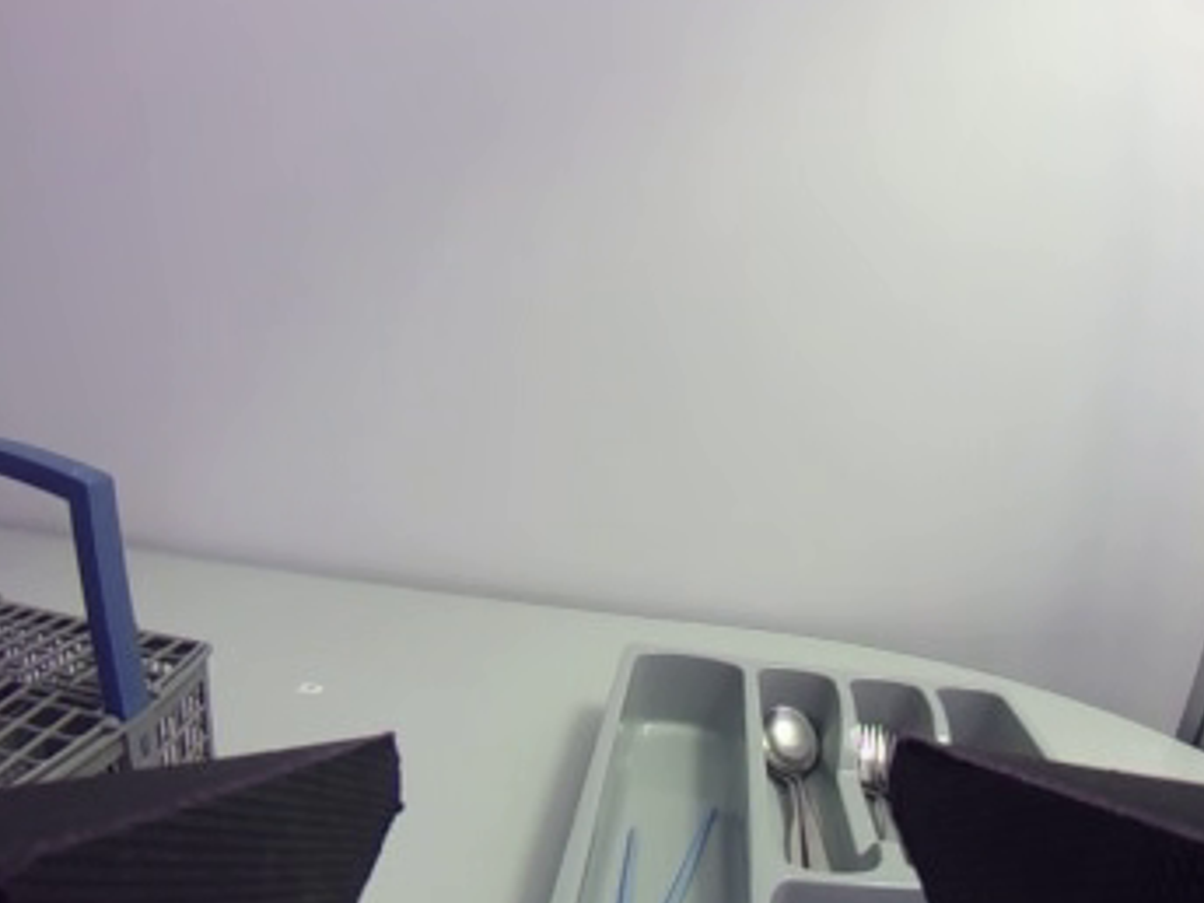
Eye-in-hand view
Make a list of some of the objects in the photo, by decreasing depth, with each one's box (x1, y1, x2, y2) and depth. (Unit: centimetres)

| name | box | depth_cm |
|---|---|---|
| metal fork | [854, 724, 896, 840] | 52.5 |
| metal spoon | [763, 704, 819, 868] | 51.9 |

